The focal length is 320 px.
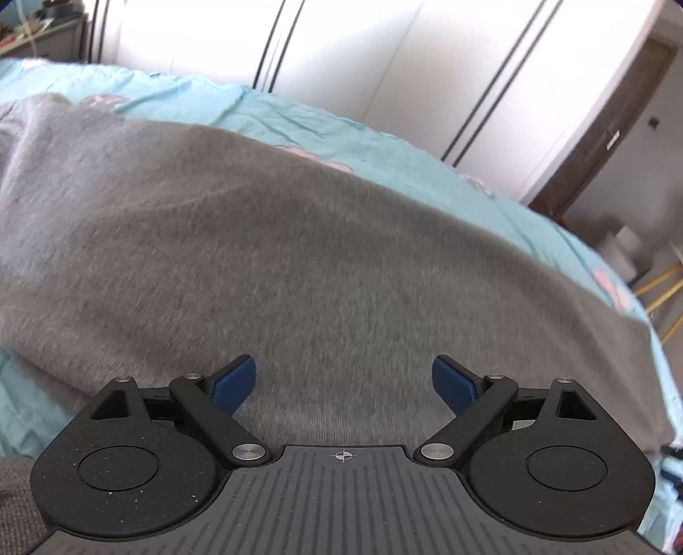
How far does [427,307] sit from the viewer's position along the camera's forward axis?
24.3 centimetres

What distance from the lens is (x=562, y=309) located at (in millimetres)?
309

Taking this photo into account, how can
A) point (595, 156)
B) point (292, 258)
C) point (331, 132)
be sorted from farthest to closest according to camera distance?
point (595, 156) → point (331, 132) → point (292, 258)

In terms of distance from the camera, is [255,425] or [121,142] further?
[121,142]

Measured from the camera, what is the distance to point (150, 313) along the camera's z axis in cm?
15.6

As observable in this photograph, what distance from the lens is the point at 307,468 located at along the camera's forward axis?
0.185 ft

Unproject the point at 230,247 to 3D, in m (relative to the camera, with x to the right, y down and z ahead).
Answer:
(-0.076, -0.025, 0.206)

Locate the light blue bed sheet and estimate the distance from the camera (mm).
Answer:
(384, 157), 422 mm

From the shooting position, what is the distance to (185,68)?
0.93 meters

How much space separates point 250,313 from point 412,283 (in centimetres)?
13.0

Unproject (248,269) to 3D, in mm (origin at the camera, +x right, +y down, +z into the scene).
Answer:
(-62, -10, 203)

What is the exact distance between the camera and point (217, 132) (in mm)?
248

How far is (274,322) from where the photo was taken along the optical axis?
19.3cm

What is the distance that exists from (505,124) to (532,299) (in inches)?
43.94

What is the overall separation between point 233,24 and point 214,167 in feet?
3.52

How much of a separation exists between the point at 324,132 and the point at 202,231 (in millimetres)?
286

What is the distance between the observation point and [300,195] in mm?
245

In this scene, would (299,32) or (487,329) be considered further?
(299,32)
